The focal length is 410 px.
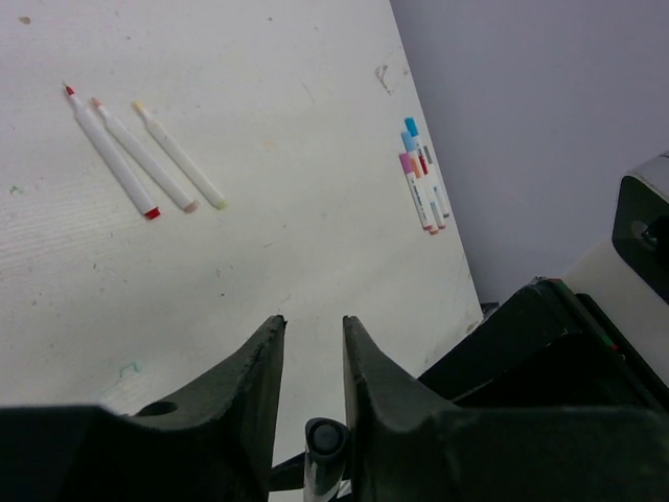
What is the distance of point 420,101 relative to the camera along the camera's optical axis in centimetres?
72.2

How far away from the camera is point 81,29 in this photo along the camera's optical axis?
0.313m

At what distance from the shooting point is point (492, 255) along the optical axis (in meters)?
0.739

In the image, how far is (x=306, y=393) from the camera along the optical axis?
1.394 ft

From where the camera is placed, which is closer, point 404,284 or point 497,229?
point 404,284

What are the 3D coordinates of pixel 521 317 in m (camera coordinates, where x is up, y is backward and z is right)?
(-0.021, -0.135, 0.060)

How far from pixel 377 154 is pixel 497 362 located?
1.539ft

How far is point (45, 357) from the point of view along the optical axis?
0.270 metres

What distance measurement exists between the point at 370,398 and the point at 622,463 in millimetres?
50

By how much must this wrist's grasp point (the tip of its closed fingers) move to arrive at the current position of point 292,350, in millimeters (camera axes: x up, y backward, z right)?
(-75, -270, -42)

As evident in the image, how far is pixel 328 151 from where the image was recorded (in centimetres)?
49.9

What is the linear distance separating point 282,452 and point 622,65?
63.8 centimetres

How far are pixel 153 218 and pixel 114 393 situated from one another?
0.136 m

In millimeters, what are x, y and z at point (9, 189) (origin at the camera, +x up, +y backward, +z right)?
(43, -268, -221)

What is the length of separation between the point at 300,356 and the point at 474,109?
1.639 ft

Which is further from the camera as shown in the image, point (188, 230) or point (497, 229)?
point (497, 229)

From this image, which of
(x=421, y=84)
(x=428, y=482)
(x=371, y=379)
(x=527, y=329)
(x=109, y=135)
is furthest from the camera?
(x=421, y=84)

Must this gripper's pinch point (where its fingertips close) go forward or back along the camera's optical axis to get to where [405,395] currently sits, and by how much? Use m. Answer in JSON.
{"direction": "back", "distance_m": 0.070}

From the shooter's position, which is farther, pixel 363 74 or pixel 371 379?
pixel 363 74

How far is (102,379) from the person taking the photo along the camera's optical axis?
0.959ft

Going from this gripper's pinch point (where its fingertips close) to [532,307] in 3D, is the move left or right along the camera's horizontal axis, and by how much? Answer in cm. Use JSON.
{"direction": "right", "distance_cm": 7.1}

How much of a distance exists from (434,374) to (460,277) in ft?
1.867

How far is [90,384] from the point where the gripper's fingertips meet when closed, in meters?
0.229

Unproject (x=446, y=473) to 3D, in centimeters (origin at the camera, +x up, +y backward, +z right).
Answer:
(-1.9, -3.5, 0.9)

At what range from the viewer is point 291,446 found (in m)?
0.402

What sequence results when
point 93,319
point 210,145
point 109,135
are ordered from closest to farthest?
point 93,319
point 109,135
point 210,145

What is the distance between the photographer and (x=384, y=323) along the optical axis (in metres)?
0.530
